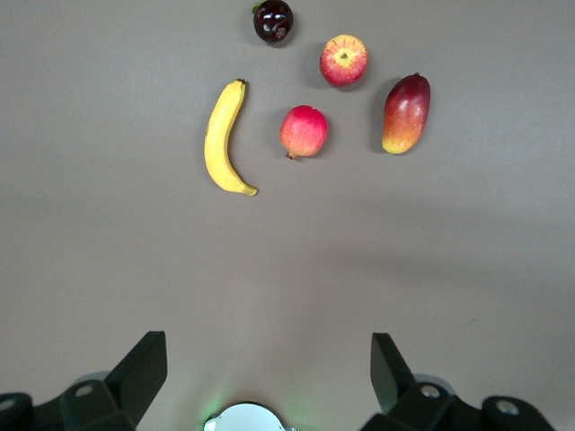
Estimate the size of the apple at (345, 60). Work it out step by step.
True span ≈ 7.0 cm
Opposite edges: (320, 60), (367, 60)
Span in pixels = 367 − 320 = 47 px
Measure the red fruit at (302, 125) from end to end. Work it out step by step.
True span ≈ 7.6 cm
Opposite edges: (298, 106), (309, 156)
Span in pixels = √((309 − 298)² + (156 − 106)²) = 51 px
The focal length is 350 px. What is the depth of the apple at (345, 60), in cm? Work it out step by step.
Depth = focal length × true span ÷ span in pixels = 350 × 7.0 ÷ 47 = 52.1 cm
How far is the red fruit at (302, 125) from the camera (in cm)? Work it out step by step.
Depth = focal length × true span ÷ span in pixels = 350 × 7.6 ÷ 51 = 52.2 cm
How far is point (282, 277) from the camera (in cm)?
65.4
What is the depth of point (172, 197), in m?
0.635
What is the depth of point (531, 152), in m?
0.578
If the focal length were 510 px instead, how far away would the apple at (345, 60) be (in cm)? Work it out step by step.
Depth = focal length × true span ÷ span in pixels = 510 × 7.0 ÷ 47 = 76.0 cm
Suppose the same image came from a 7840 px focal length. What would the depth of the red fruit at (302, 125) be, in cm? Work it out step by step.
Depth = focal length × true span ÷ span in pixels = 7840 × 7.6 ÷ 51 = 1168.3 cm
